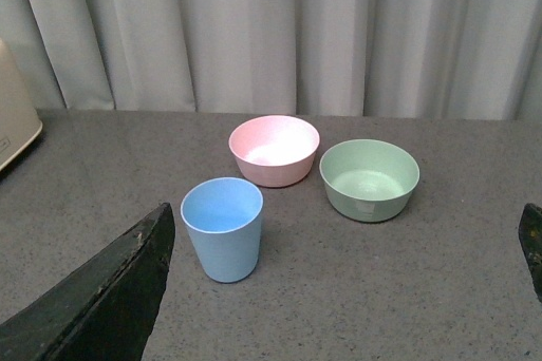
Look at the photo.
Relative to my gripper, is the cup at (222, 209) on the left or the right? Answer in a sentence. Aligning the TCP with the cup at (222, 209) requires a shift to the left.
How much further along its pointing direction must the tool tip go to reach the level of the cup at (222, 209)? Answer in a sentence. The approach-axis offset between the TCP and the cup at (222, 209) is 26.1 centimetres.
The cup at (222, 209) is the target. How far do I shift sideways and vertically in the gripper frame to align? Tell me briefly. Move 9.5 centimetres left and 23.4 centimetres down.
